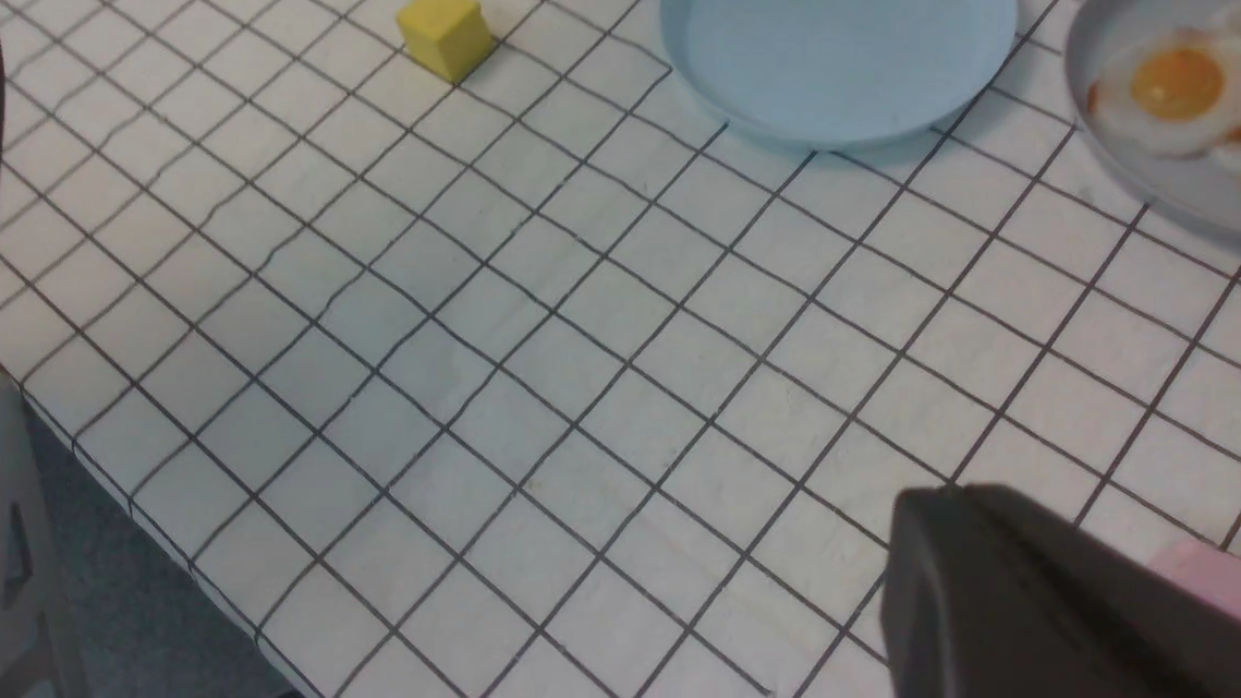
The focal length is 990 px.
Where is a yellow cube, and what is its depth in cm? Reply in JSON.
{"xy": [443, 31], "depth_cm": 54.9}
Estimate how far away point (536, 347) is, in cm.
48.4
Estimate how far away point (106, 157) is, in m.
0.583
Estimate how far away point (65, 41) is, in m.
0.636
